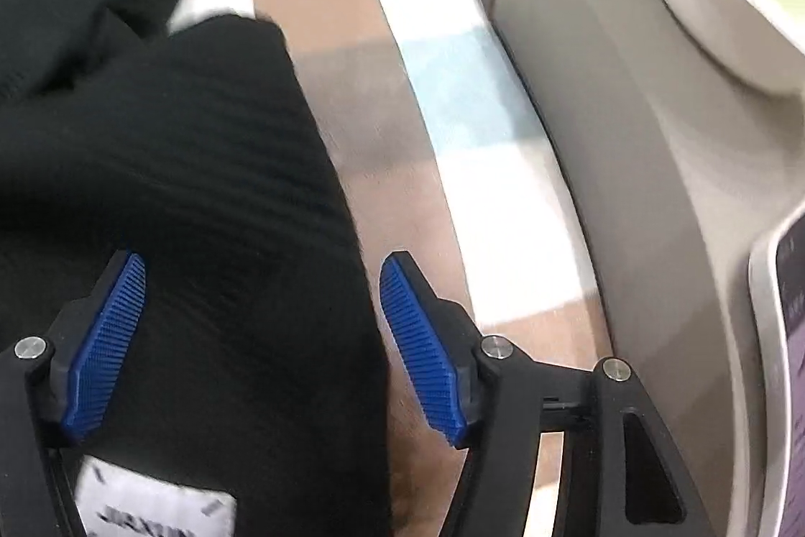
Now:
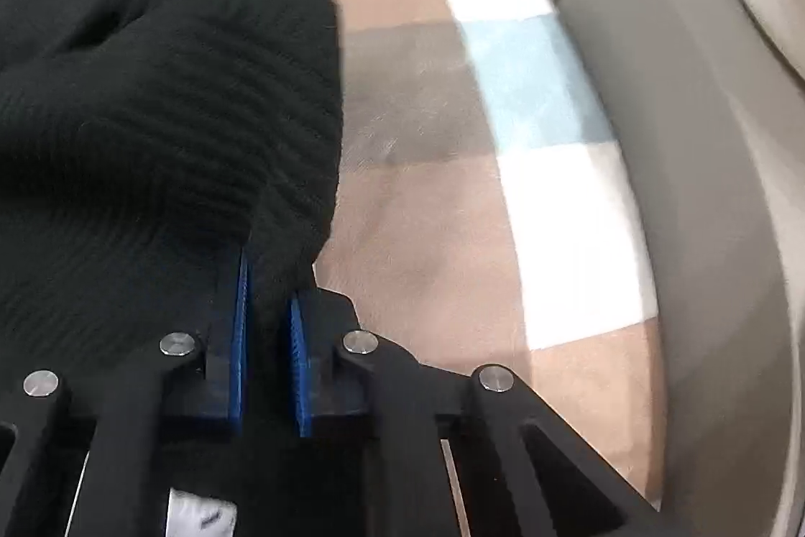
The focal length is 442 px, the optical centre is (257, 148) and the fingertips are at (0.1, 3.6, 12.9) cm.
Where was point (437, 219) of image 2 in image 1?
[386, 220]
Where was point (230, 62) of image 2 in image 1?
[200, 104]
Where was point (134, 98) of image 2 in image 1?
[110, 135]
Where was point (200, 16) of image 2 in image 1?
[166, 62]
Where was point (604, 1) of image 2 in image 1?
[535, 4]
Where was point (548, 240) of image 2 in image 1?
[487, 231]
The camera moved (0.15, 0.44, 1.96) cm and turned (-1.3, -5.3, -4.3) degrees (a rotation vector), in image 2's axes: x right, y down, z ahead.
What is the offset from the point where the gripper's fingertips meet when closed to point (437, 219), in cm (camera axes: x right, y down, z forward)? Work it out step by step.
Match in image 1: (386, 220)
Lens distortion: too large to triangulate
Estimated depth: about 13.8 cm
Right of the camera: about 6.0 cm
Down from the camera: about 2.4 cm
Offset = (right, down, depth) - fingertips = (6.0, 2.4, 13.8) - (0.1, 3.6, 12.9) = (5.9, -1.2, 0.9) cm
Between the fingers? no
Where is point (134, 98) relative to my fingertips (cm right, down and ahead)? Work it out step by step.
Match in image 1: (110, 135)
Lens distortion: too large to triangulate
Estimated depth: about 12.8 cm
Right of the camera = (x - centre x) * depth / focal length = (134 - 257) * 12.8 / 442 = -3.6 cm
Down from the camera = (y - centre y) * depth / focal length = (98 - 148) * 12.8 / 442 = -1.4 cm
Offset = (right, down, depth) - fingertips = (-3.6, -1.4, 12.8) - (0.1, 3.6, 12.9) = (-3.7, -5.0, -0.1) cm
Between the fingers? no
